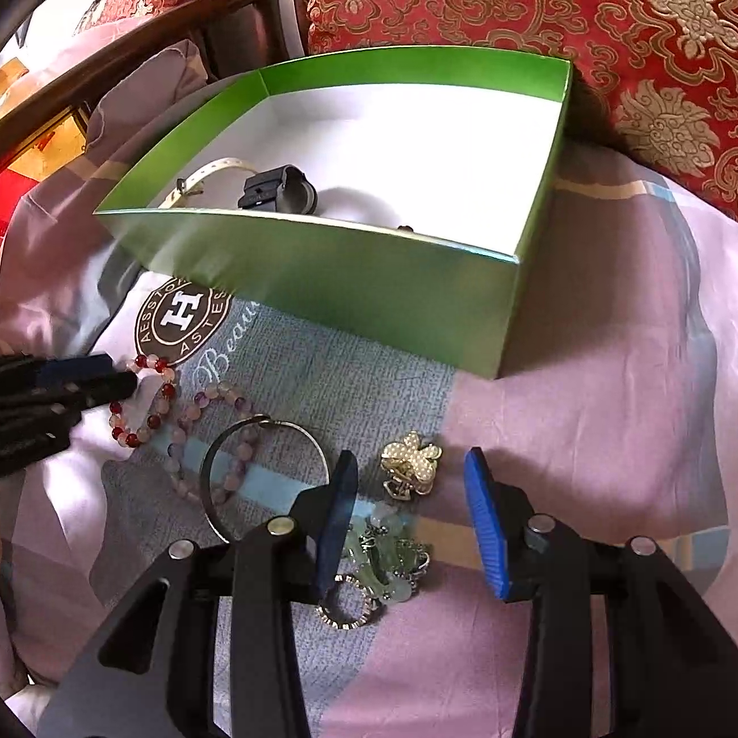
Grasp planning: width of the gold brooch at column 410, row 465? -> Approximately 2.0 centimeters.
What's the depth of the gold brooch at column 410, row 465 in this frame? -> Approximately 12.1 centimeters.
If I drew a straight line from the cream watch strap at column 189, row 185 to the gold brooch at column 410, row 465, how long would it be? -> Approximately 18.6 centimeters.
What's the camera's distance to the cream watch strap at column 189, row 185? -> Approximately 14.5 centimeters.
